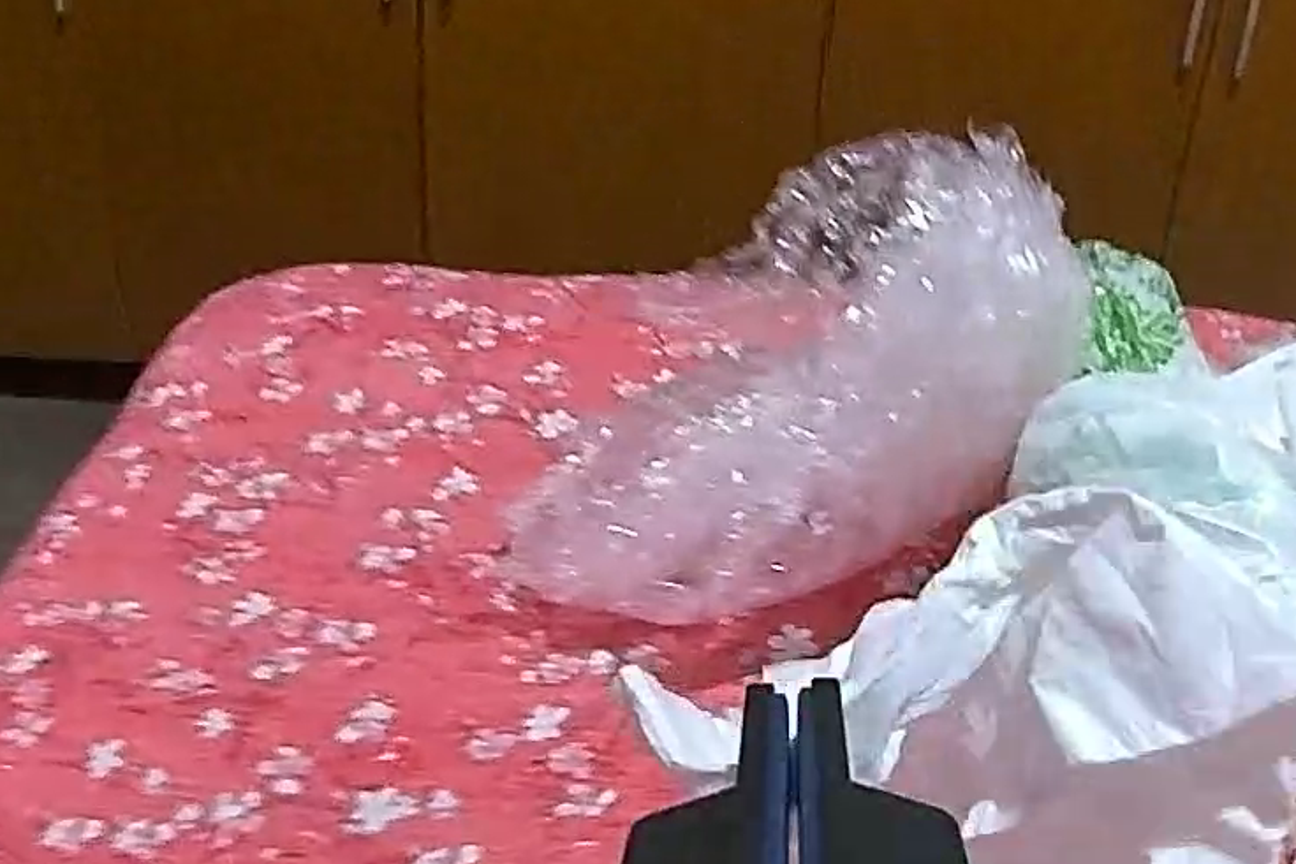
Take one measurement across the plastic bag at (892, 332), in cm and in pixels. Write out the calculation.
True size ~ 12.5 cm
Opposite edges: (654, 622), (1029, 167)
Apparent size = sqrt((1029 - 654)**2 + (622 - 167)**2) = 590 px
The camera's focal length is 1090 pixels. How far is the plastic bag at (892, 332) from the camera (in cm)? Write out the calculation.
Depth = focal length * true size / apparent size = 1090 * 12.5 / 590 = 23.1 cm
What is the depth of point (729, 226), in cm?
104.2
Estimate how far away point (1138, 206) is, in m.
1.049
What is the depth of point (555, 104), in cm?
96.3
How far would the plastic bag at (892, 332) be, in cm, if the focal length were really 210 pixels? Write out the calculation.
Depth = focal length * true size / apparent size = 210 * 12.5 / 590 = 4.4 cm
